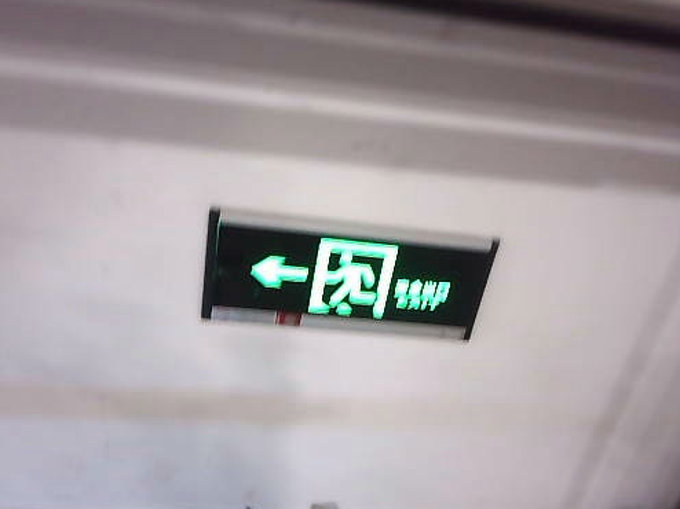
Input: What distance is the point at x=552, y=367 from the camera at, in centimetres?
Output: Approximately 94.6 centimetres.
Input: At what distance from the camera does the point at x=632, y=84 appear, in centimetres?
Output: 75.8 centimetres or so.
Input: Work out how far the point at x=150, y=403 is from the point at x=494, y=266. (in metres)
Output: Looks like 0.524 metres.
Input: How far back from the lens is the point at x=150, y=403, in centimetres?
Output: About 89.4 centimetres from the camera.
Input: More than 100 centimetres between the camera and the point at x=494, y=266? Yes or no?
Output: No.
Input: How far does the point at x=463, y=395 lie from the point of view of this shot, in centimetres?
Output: The point at x=463, y=395 sits about 95.3 centimetres away.
